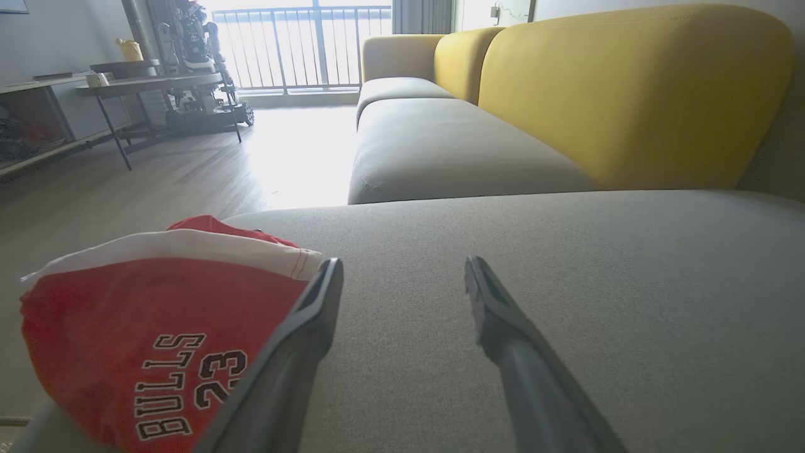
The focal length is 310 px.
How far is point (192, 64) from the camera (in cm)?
204.9
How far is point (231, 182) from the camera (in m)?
1.454
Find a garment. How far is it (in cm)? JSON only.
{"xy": [155, 310], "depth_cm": 18.6}
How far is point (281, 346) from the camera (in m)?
0.069
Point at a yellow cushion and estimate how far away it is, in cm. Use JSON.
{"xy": [644, 87], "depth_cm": 58.1}
